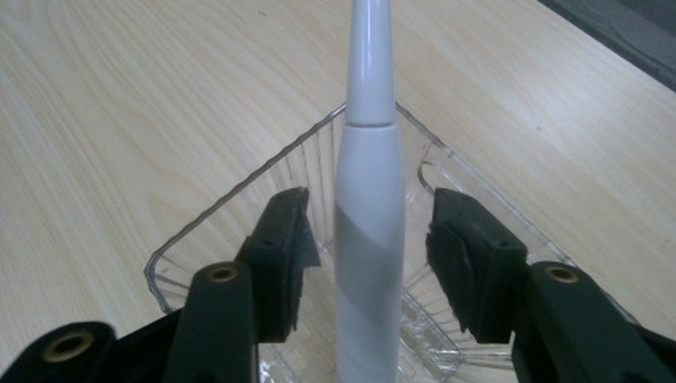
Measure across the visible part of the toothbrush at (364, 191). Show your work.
Physical size ≈ 1.8 cm
Opposite edges: (337, 191), (404, 191)
Size in the image = 404 - 337 = 67 px
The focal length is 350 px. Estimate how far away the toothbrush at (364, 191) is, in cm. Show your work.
Distance from the camera = focal length · physical size / size in the image = 350 · 1.8 / 67 = 9.4 cm
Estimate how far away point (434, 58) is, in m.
0.27
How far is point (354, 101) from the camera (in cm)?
8.6
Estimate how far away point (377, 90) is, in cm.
8.4
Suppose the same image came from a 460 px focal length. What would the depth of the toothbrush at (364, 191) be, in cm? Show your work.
Distance from the camera = focal length · physical size / size in the image = 460 · 1.8 / 67 = 12.4 cm
